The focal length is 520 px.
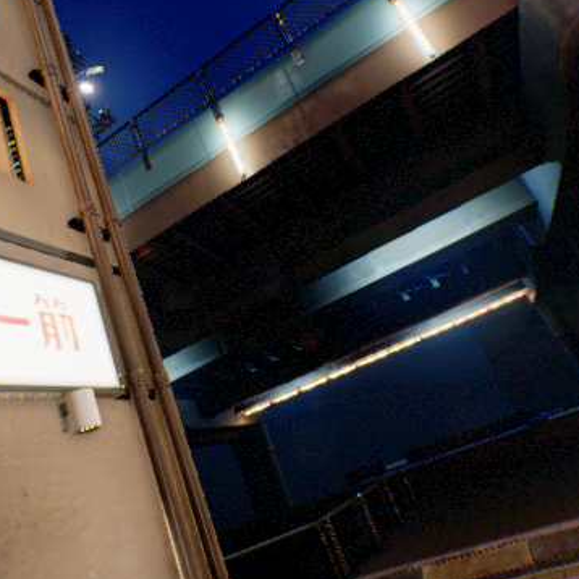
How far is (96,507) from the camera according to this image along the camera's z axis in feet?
16.6

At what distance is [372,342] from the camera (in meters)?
32.9

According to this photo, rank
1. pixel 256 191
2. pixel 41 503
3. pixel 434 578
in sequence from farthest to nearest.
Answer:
pixel 256 191 → pixel 434 578 → pixel 41 503

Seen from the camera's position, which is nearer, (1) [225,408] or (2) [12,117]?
(2) [12,117]

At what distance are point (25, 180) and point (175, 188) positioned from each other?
768 centimetres

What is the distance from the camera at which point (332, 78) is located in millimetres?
13012

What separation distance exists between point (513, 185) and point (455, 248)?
2.92m

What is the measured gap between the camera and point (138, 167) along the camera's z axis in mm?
14778

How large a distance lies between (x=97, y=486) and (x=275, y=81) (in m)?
11.3

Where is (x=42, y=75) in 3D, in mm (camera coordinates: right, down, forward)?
(-3938, -3413, 7732)

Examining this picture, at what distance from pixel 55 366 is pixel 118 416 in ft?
4.03

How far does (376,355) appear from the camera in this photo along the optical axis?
38.0 m

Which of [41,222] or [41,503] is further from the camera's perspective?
[41,222]

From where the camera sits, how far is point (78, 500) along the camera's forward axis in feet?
16.0

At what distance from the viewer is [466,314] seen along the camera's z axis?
36.1 meters

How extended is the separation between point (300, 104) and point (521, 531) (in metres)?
10.2

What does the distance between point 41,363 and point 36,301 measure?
739 millimetres

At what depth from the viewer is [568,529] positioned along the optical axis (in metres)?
8.24

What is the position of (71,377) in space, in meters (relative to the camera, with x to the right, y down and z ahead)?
(-2.34, 0.94, 5.25)

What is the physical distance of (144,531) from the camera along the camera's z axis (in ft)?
18.2

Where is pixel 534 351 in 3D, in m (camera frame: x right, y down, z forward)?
(20.58, 5.35, 48.24)

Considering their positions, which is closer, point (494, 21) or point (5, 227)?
point (5, 227)

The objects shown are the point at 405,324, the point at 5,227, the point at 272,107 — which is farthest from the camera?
the point at 405,324
